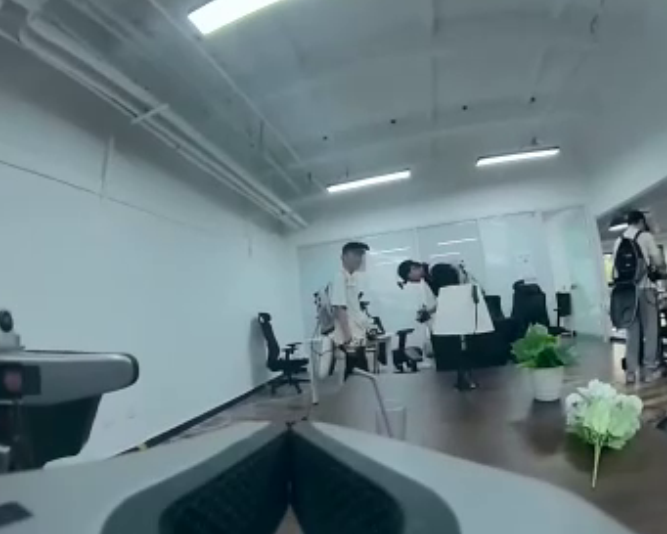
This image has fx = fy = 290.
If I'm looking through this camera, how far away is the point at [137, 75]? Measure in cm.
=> 228.0 cm
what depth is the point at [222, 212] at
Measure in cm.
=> 376.4 cm
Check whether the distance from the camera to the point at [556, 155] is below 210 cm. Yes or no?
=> no
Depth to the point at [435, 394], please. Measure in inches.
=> 38.0 in
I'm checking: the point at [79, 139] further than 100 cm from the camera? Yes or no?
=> yes
